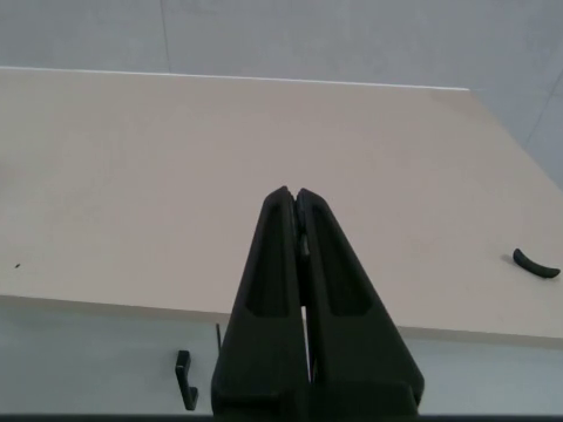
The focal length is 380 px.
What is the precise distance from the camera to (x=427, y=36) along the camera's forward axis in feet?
2.46

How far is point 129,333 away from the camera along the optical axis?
1.239ft

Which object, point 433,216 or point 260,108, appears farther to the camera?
point 260,108

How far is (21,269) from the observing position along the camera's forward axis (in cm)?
36.9

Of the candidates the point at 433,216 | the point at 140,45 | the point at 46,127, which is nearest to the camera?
the point at 433,216

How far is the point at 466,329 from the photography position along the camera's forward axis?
0.35m

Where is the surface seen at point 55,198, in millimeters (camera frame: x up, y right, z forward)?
(15, -274, 451)

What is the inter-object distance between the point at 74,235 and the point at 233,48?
0.53 m

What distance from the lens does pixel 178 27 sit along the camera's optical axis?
0.76 m

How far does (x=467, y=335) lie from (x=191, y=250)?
27.7cm

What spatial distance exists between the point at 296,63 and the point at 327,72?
6.8 centimetres

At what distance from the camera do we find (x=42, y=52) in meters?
0.80

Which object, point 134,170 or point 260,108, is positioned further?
point 260,108

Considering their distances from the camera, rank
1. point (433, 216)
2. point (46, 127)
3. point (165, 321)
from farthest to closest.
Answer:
point (46, 127) → point (433, 216) → point (165, 321)

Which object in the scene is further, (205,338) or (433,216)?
(433,216)

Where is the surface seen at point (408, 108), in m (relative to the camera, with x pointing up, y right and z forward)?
(0.182, 0.224, 0.687)

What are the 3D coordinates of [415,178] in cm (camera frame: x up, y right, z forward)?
(4.3, 18.0, 52.4)

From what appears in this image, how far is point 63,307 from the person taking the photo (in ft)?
1.13

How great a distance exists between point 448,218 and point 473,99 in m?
0.40

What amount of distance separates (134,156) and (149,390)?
0.31 m

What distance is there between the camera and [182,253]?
1.291ft

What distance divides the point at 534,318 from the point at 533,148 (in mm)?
670

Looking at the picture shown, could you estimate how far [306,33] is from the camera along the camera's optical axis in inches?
29.68
